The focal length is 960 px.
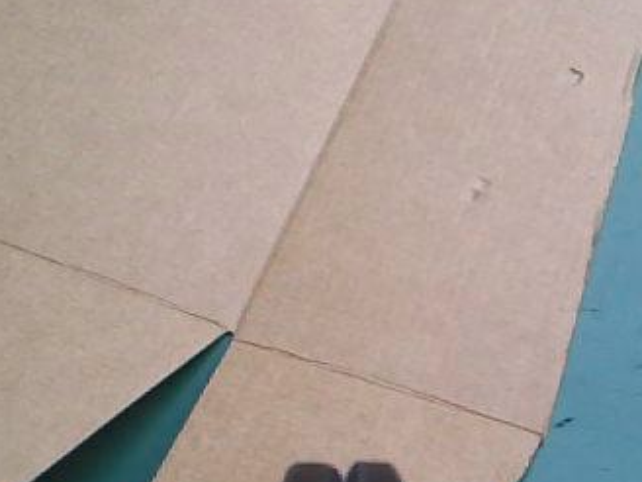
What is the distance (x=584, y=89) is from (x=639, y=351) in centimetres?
11.2

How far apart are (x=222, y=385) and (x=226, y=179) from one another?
0.265 feet

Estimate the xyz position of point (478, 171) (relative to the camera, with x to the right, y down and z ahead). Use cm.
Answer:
(5.5, -2.4, 33.7)

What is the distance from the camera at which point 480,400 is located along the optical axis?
28.3 cm

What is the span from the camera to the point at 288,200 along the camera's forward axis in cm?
33.0

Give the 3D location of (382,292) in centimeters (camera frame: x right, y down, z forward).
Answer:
(2.0, 1.7, 30.7)

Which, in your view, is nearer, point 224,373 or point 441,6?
point 224,373

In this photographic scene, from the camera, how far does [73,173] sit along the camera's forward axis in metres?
0.338

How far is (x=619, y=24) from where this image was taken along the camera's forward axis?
0.381 m

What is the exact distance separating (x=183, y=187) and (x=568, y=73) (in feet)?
0.494

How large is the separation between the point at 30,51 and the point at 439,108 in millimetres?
158

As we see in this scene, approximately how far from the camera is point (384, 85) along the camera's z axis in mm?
363

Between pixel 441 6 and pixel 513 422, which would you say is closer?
pixel 513 422

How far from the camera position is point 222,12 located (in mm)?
389

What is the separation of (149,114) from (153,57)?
3.0cm

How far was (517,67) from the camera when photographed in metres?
0.368

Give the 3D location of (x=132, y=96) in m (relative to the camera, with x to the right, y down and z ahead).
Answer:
(-0.070, -0.053, 0.361)

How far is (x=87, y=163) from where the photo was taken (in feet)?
1.119

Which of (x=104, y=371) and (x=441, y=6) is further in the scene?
(x=441, y=6)

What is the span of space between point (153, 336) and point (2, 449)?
0.177 feet

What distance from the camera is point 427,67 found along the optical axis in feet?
1.209
